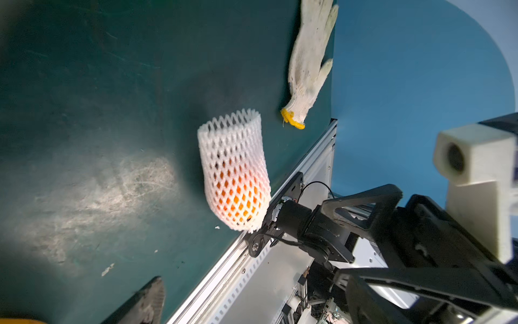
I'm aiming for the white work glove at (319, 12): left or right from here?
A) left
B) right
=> B
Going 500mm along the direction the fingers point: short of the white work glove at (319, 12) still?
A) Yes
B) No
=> B
